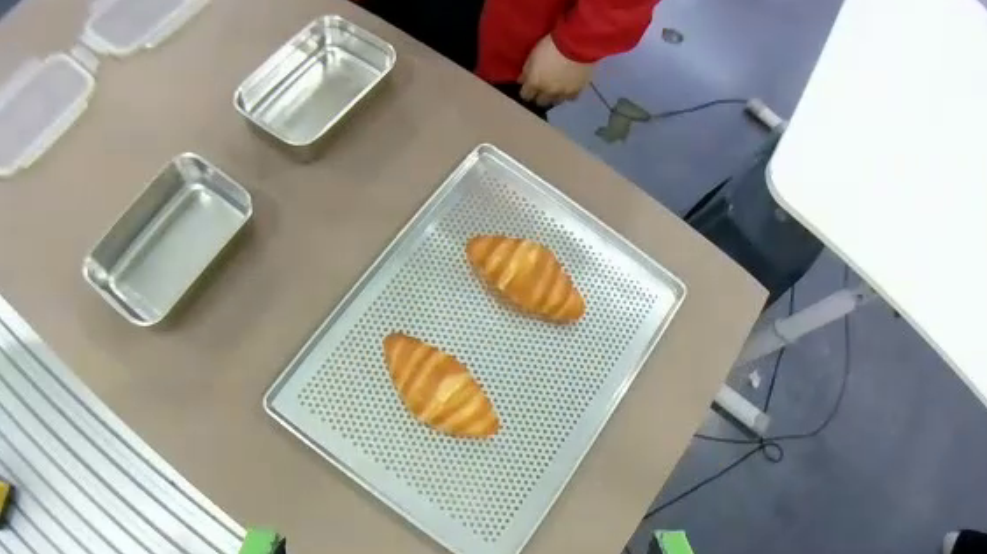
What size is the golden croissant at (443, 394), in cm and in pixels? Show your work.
Actual size: about 14.1 cm
Edge pixels: (386, 337), (484, 435)
Size in the image = sqrt((484 - 386)^2 + (435 - 337)^2) = 139 px
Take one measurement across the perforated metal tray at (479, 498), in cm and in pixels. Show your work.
Actual size: about 30.8 cm
Edge pixels: (367, 270), (595, 437)
Size in the image = sqrt((595 - 367)^2 + (437 - 270)^2) = 283 px
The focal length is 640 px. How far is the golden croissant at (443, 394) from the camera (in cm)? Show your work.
Depth = focal length * actual size / size in the image = 640 * 14.1 / 139 = 64.9 cm
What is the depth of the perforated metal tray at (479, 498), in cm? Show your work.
Depth = focal length * actual size / size in the image = 640 * 30.8 / 283 = 69.7 cm
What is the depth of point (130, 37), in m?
0.722
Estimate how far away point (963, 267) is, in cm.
83.0
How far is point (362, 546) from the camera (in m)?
0.625
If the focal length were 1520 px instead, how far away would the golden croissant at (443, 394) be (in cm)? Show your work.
Depth = focal length * actual size / size in the image = 1520 * 14.1 / 139 = 154.2 cm
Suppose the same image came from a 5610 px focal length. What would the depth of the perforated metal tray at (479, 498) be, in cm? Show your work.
Depth = focal length * actual size / size in the image = 5610 * 30.8 / 283 = 610.6 cm
